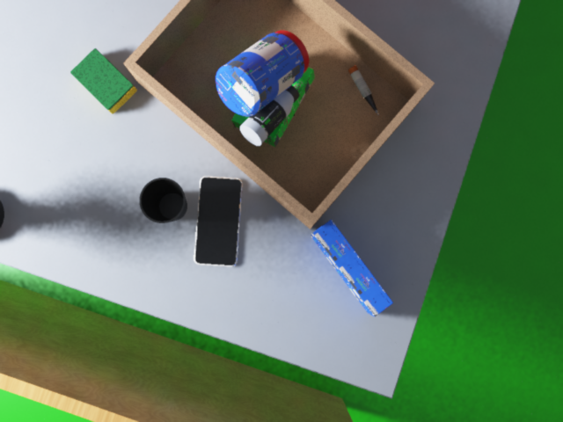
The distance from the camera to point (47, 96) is 1.27 meters.
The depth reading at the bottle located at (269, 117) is 1.13 meters.
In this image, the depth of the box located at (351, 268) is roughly 1.15 meters.
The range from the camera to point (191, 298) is 1.24 meters.
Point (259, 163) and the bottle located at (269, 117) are 0.14 meters apart.
